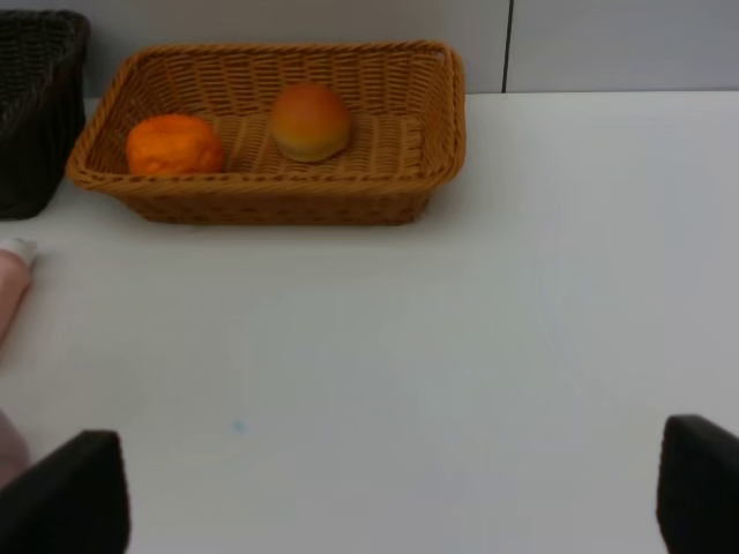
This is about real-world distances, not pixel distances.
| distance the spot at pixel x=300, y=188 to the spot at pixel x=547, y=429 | 23cm |
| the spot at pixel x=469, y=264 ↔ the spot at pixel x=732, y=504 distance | 41cm |
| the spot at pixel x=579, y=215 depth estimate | 54cm |
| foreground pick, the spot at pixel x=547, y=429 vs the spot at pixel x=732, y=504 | the spot at pixel x=732, y=504 |
